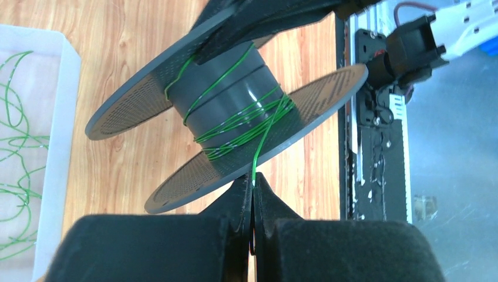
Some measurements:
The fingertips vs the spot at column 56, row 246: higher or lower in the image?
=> higher
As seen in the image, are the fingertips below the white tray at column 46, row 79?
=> yes
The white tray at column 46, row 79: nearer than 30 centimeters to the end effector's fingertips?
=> no
